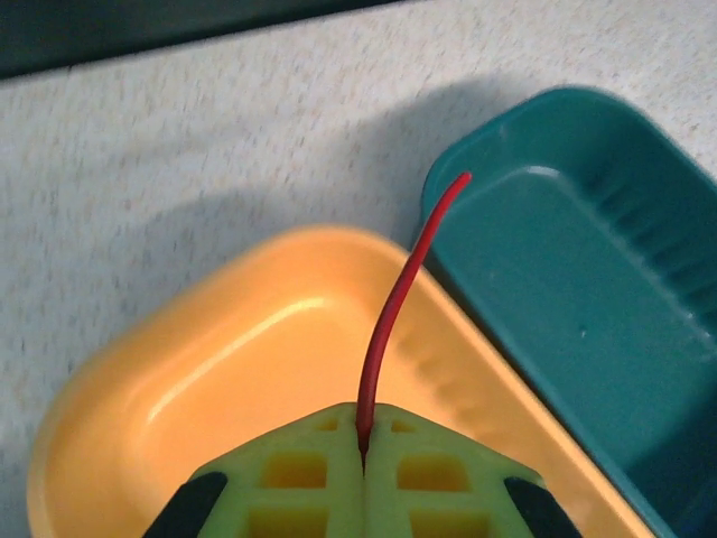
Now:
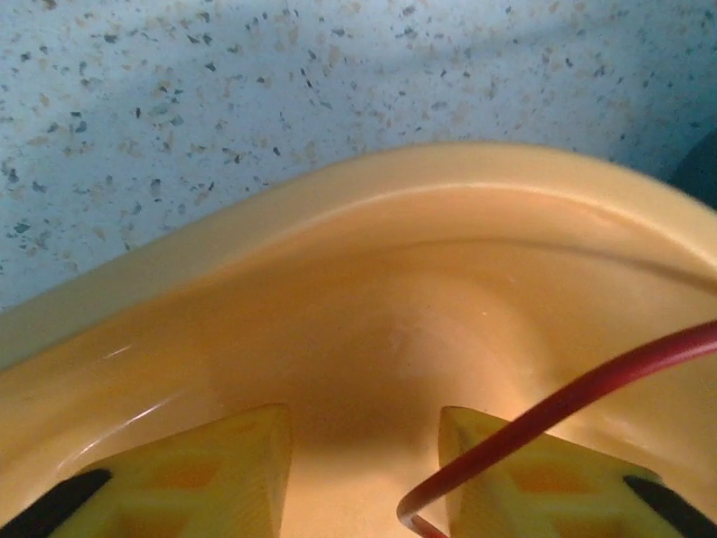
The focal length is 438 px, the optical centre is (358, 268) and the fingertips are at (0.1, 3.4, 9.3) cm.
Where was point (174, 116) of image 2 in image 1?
[192, 245]
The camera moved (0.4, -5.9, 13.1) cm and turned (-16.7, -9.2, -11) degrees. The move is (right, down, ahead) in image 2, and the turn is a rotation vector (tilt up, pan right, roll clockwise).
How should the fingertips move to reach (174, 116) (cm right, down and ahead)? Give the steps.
Same point in image 1: (192, 245)
Lens distortion: small
Corrected for the turn = (192, 245) rotated by (16.7, 9.2, 11) degrees = (280, 90)
Shift in x = 280 - 174 = 106 px
Pixels from centre = 280 - 358 = -78 px
Depth = (focal length * move right - pixels from centre * move ahead) / shift = (438 * 0.4 - (-78) * 13.1) / 106 = (175.2 - (-1021.8)) / 106 = 1197 / 106 = 11.3 cm
Right of the camera = (x - centre x) * depth / focal length = (174 - 358) * 11.3 / 438 = -4.7 cm
Down from the camera = (y - centre y) * depth / focal length = (116 - 268) * 11.3 / 438 = -3.9 cm
Offset = (right, down, depth) - fingertips = (-4.7, -3.9, 11.3) - (0.1, 3.4, 9.3) = (-4.8, -7.3, 2.0) cm
If I closed now, would that point be between the fingertips? no
